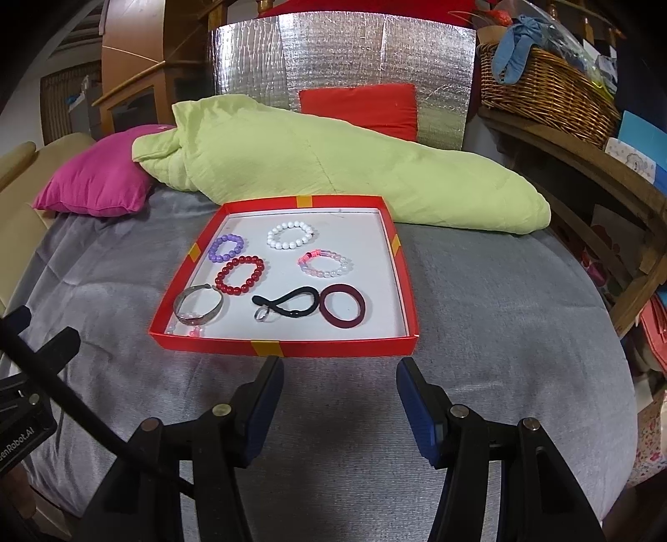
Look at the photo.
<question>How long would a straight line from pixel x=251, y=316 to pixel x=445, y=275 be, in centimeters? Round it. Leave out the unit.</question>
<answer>24</answer>
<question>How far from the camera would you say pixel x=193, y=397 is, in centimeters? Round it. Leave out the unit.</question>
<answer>19</answer>
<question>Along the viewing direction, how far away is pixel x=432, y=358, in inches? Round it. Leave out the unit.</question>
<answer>9</answer>
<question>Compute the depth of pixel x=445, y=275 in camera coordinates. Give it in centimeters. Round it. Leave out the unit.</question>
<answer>31</answer>
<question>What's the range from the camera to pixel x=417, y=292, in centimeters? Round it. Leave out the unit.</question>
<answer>28</answer>
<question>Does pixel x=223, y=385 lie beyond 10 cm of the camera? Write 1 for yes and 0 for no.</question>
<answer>1</answer>
